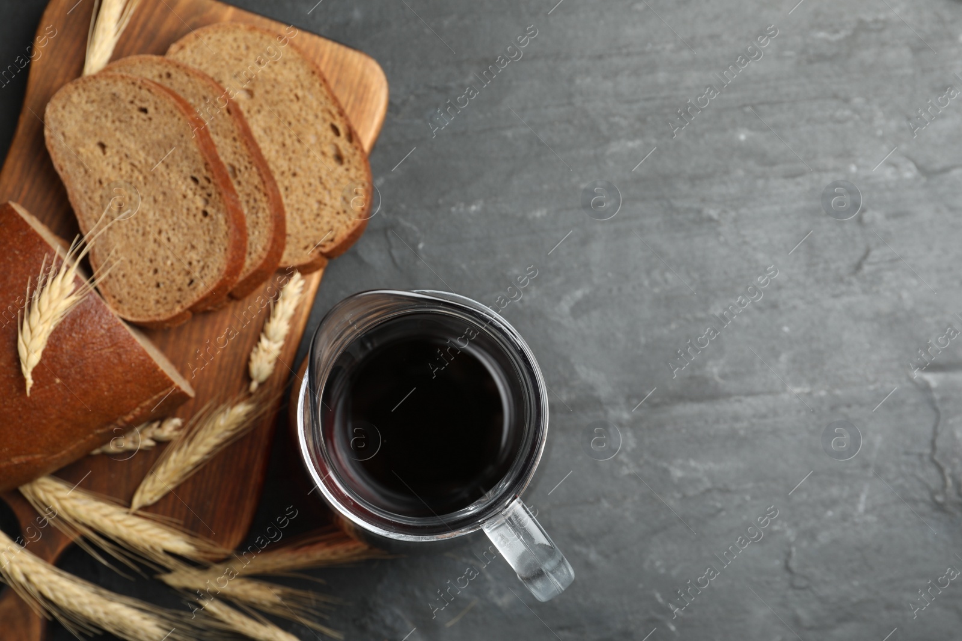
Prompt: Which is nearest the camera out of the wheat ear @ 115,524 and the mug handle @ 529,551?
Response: mug handle

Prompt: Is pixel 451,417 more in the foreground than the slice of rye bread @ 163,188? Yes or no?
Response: Yes.

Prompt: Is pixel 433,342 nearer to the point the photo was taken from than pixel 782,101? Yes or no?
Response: Yes.

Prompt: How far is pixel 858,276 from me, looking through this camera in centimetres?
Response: 46.8

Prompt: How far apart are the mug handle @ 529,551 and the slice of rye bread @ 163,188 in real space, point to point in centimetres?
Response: 24.6

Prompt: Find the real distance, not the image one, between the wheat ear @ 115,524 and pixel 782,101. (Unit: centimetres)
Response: 40.0

